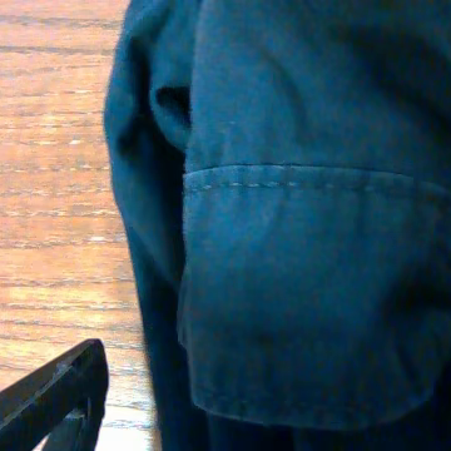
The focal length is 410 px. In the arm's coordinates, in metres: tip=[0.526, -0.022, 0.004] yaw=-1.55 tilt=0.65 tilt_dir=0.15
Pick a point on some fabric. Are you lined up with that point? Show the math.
Fabric: pixel (313, 254)
Where the gripper would land, going straight down: (268, 373)
Gap right in the picture ≈ 0.011 m
Gap up in the picture ≈ 0.024 m
Picture right, in the arm's axes = (cos(yaw), sin(yaw)) = (cos(-1.55), sin(-1.55)) = (0.021, -1.000)
Picture up, in the arm's axes = (-sin(yaw), cos(yaw)) = (1.000, 0.021)
Move = gap right · picture right + gap up · picture up = 0.011 · (0.021, -1.000) + 0.024 · (1.000, 0.021) = (0.024, -0.010) m
Goal = tip + move = (0.526, -0.022) + (0.024, -0.010) = (0.550, -0.032) m
Length of the move = √(0.024² + (-0.010)²) = 0.026 m
Lined up (within 0.02 m)? 0.026 ≥ 0.02, so no
